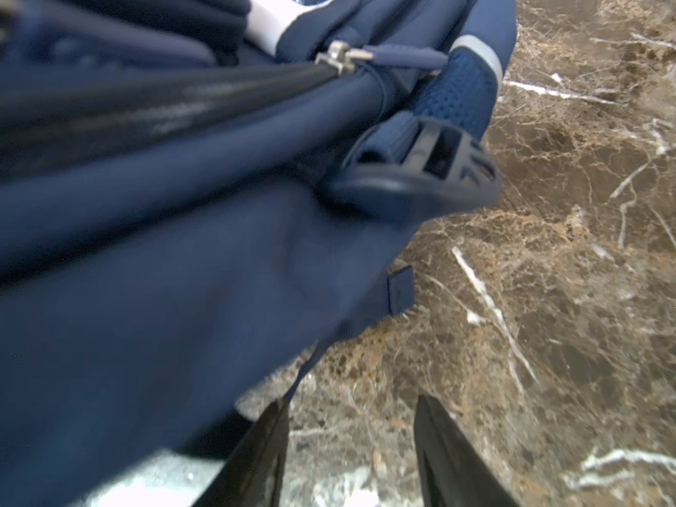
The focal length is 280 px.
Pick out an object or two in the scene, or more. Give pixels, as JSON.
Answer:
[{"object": "strap buckle", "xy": [423, 176]}]

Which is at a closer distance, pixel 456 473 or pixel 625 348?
pixel 456 473

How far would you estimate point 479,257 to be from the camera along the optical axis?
176mm

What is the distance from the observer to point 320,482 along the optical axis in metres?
0.147

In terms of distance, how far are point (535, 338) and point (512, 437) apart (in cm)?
5.4

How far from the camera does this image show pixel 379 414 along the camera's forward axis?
154mm

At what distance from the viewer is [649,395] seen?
159mm

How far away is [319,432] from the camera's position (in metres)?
0.152

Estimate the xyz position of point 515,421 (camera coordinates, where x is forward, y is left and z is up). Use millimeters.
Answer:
(155, -100, -88)

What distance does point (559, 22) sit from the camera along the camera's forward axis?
22.3cm

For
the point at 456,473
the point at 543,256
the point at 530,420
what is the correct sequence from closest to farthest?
the point at 456,473, the point at 530,420, the point at 543,256

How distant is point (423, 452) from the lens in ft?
0.282

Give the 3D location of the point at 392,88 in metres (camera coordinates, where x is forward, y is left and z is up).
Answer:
(0.086, -0.017, 0.047)

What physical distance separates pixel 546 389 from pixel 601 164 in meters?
0.154

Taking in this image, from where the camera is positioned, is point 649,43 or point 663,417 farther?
point 649,43

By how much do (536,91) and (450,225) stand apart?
126mm

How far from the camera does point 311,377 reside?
15.8 cm

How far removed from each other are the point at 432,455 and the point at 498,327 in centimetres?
11.4
